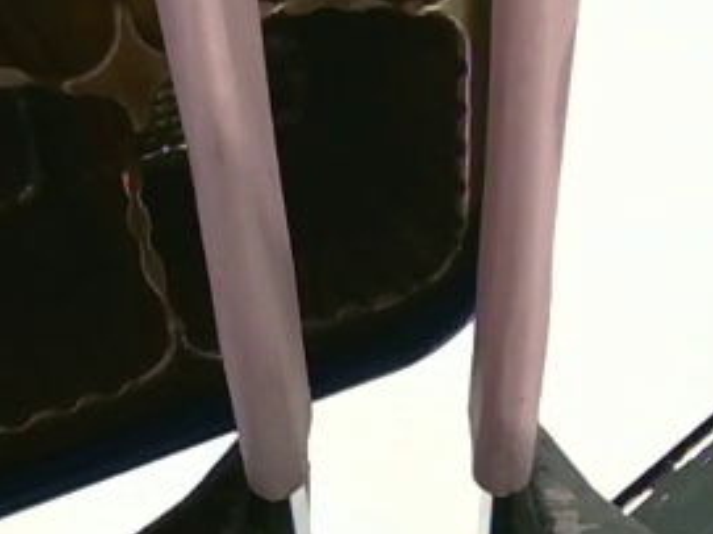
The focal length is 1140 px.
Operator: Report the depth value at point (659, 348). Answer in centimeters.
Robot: 28.4cm.
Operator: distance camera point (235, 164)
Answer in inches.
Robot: 3.5in.
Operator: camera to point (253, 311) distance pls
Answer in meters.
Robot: 0.095m.
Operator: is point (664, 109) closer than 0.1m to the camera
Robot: No.
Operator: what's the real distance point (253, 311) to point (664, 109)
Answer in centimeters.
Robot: 16.8cm.
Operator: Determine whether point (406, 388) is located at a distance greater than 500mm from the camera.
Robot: No.
